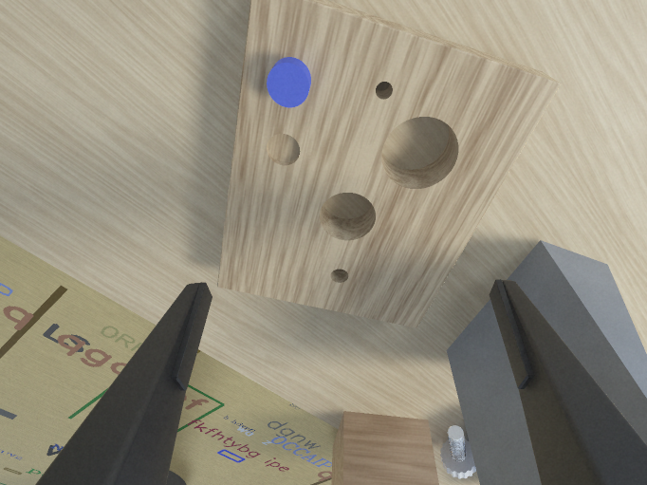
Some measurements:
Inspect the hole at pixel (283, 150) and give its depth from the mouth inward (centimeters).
Around 0.3 cm.

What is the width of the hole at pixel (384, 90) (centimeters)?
Around 0.6 cm.

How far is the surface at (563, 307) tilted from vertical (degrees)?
Around 0°.

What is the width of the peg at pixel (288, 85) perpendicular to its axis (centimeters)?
Around 1.4 cm.

